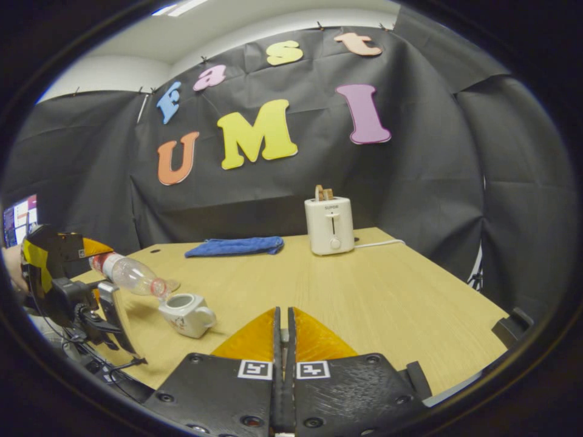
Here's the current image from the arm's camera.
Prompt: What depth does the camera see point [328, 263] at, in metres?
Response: Point [328, 263] sits about 0.453 m away.

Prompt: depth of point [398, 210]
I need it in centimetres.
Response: It's 64.7 cm away.

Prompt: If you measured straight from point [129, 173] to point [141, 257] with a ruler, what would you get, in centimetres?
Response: Approximately 77.6 cm.

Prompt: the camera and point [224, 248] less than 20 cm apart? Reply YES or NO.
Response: NO.

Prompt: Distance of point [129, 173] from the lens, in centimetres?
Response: About 94.6 cm.

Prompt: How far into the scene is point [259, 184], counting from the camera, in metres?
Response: Point [259, 184] sits about 0.779 m away.

